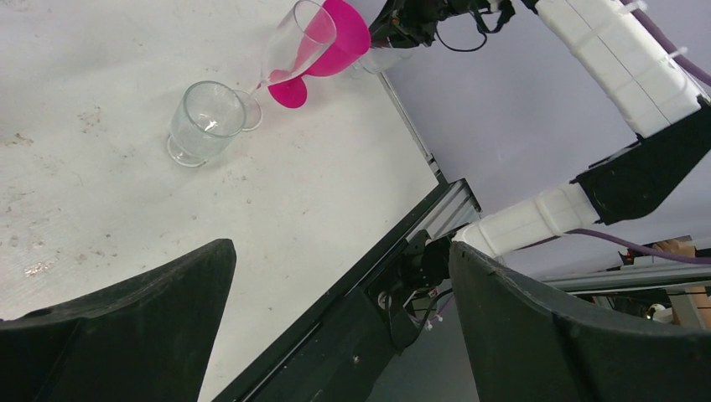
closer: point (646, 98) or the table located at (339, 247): Point (646, 98).
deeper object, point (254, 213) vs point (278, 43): Point (254, 213).
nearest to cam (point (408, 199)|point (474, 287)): Point (474, 287).
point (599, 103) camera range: 62 centimetres.
